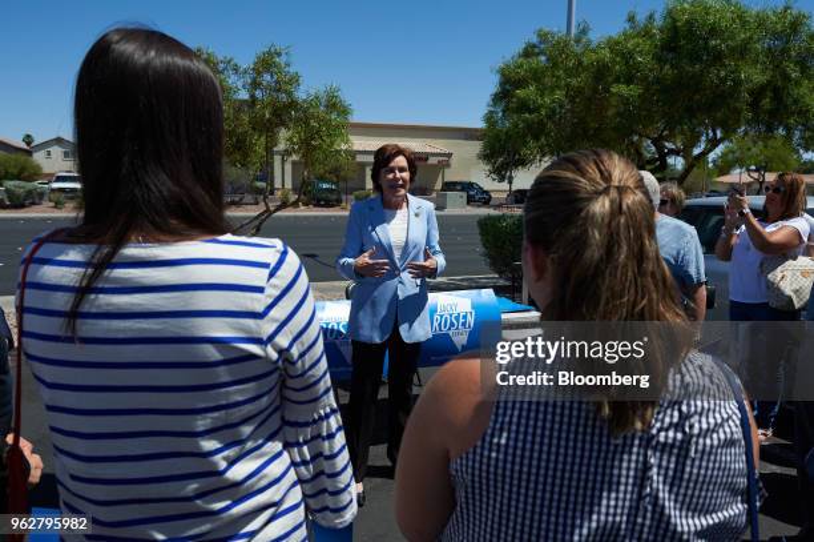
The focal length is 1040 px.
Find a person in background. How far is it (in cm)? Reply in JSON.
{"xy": [387, 298], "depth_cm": 459.2}
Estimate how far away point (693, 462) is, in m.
2.637
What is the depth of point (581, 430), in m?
2.631
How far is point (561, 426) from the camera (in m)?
2.631
